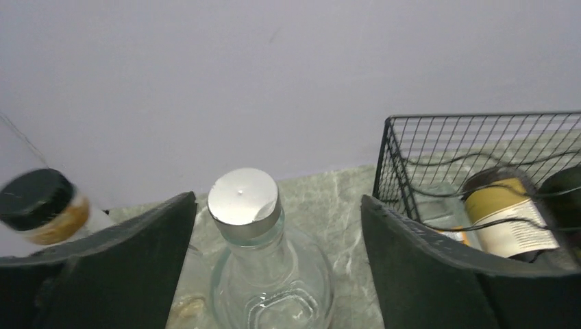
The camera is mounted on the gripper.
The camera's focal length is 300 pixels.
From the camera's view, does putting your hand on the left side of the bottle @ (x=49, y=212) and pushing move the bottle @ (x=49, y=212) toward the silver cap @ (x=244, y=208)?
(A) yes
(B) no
A
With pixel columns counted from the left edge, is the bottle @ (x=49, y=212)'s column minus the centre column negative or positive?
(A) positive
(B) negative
B
